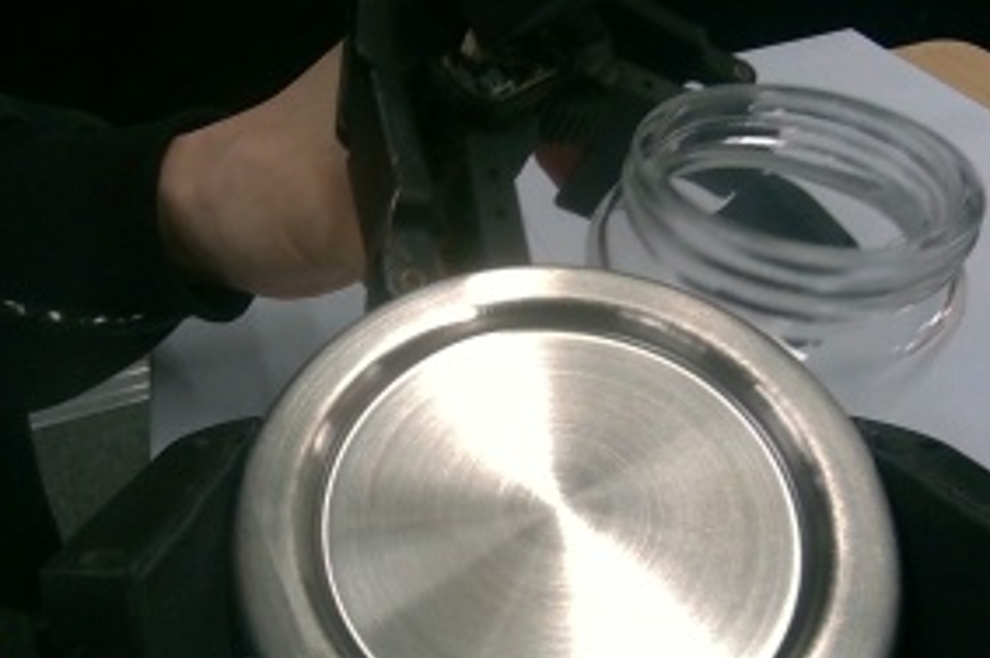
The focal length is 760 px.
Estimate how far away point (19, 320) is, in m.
0.25
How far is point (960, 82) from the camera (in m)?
0.51
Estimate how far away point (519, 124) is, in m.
0.17
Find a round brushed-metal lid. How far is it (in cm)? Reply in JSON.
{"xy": [561, 533], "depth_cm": 7.4}
